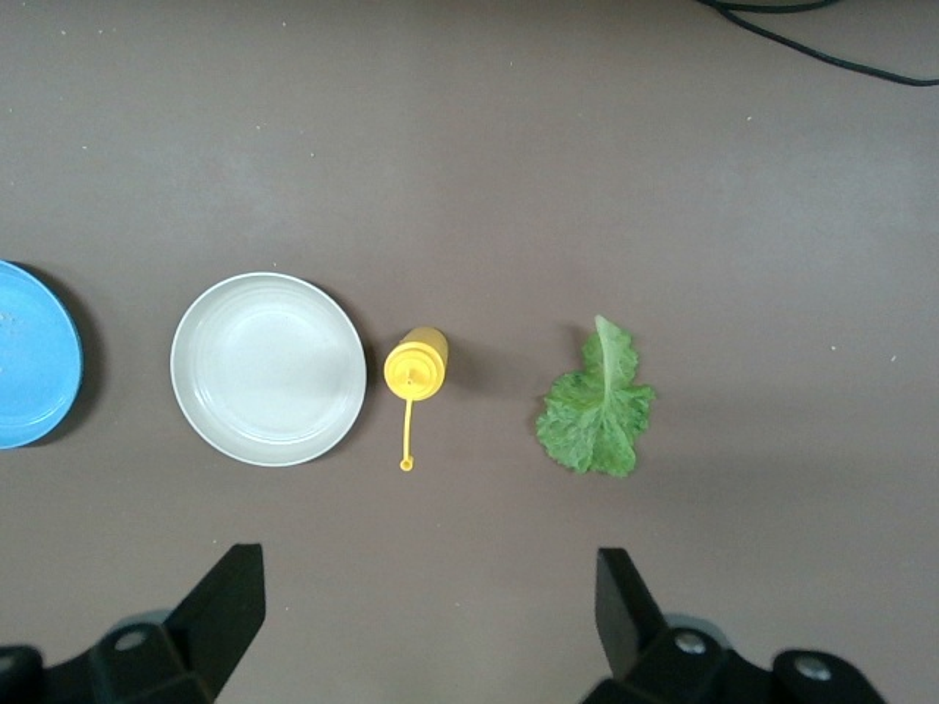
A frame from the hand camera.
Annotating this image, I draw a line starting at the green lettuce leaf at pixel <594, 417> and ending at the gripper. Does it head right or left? Left.
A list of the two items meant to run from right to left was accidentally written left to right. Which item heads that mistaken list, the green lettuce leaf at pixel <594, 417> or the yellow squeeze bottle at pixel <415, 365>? The yellow squeeze bottle.
